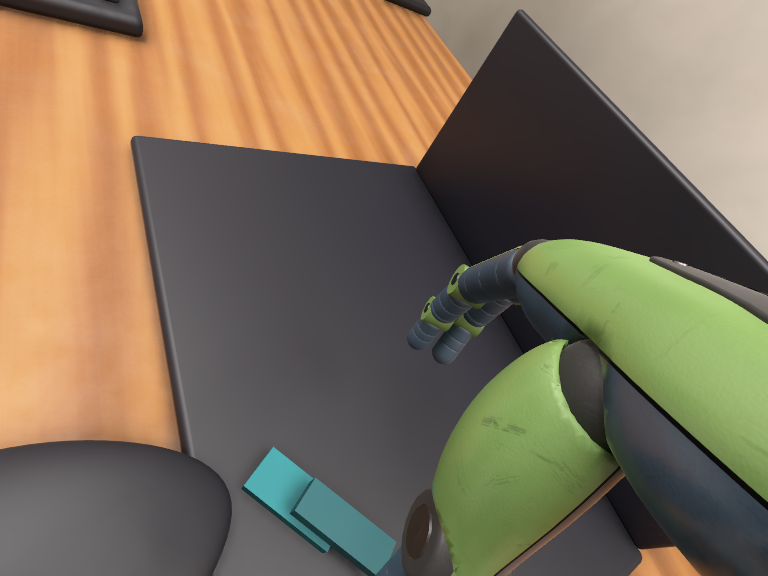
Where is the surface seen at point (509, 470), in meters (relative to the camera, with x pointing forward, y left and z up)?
(0.076, -0.024, -0.035)

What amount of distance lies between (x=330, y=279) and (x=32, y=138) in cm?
25.9

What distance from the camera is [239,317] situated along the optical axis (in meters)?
0.287

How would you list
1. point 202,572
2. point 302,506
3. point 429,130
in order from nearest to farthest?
1. point 202,572
2. point 302,506
3. point 429,130

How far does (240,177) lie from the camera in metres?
0.367

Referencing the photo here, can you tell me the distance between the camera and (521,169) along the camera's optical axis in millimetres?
382

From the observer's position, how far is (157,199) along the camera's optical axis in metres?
0.313

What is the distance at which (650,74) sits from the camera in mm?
1166

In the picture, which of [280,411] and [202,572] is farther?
[280,411]

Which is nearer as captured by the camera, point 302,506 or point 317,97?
point 302,506

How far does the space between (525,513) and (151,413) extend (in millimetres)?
240

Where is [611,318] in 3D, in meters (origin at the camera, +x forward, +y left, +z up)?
(0.072, -0.042, -0.006)

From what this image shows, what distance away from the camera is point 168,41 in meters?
0.459

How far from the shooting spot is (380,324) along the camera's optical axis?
34.2 centimetres

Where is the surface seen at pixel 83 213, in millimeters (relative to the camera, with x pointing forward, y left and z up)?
(295, 226, 56)

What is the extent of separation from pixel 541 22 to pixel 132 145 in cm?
158.7

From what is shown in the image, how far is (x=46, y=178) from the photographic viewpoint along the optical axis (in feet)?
0.978

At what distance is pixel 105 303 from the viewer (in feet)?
0.874

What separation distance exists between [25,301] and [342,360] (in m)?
0.207

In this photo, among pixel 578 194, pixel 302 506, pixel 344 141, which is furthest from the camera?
pixel 344 141

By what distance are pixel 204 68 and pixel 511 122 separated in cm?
35.6

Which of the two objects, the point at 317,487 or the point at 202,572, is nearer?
the point at 202,572

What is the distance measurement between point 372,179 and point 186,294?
0.256 metres
